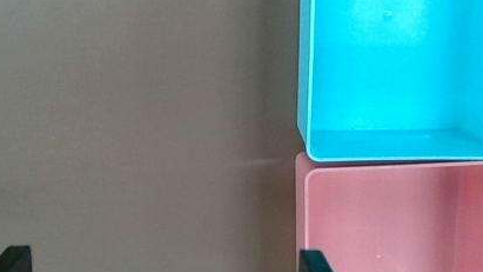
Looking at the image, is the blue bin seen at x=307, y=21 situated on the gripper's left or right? Should be right.
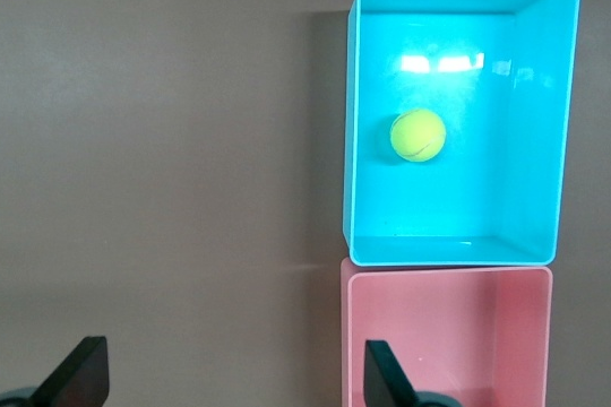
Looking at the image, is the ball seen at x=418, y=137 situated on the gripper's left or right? Should be right.
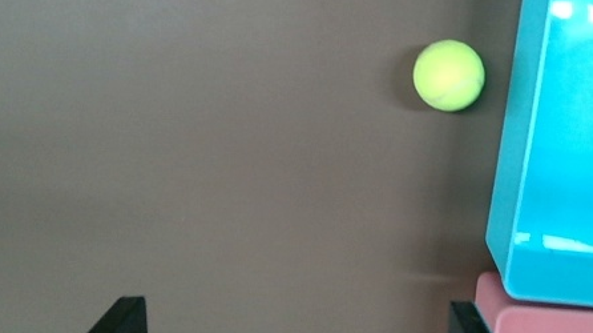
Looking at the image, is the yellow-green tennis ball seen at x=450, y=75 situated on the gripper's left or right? Should be right.
